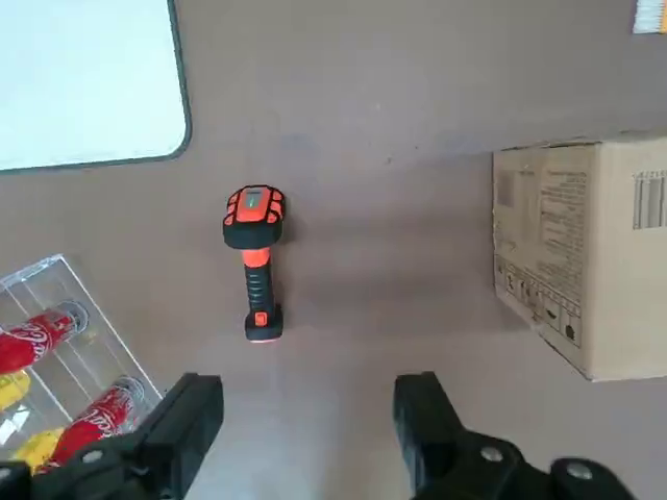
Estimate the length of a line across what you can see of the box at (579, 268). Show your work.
True size: about 19.5 cm
Edges: (579, 144), (579, 370)
Size in pixels = 370 - 144 = 226 px
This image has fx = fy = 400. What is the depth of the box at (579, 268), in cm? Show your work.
Depth = focal length * true size / size in pixels = 400 * 19.5 / 226 = 34.5 cm
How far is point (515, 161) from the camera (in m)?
0.452
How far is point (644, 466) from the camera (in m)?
0.635
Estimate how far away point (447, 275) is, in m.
0.564
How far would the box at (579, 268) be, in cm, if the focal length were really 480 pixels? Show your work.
Depth = focal length * true size / size in pixels = 480 * 19.5 / 226 = 41.4 cm
